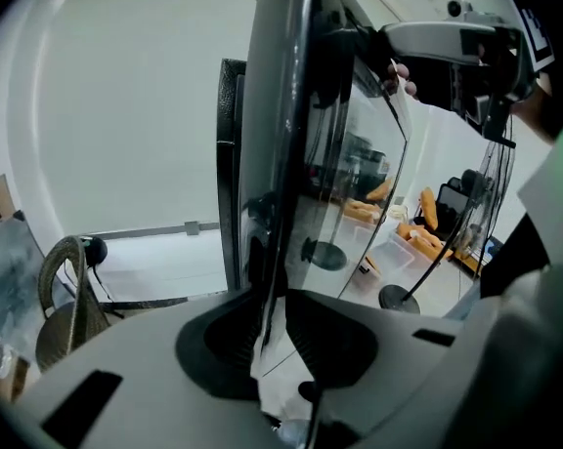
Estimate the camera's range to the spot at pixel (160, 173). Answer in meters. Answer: 0.555 m
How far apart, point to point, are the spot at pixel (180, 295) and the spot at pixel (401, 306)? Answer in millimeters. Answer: 1512 mm
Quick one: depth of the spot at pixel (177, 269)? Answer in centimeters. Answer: 62.1 cm
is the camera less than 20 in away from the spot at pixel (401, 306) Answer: No
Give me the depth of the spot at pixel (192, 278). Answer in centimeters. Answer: 67.4 cm
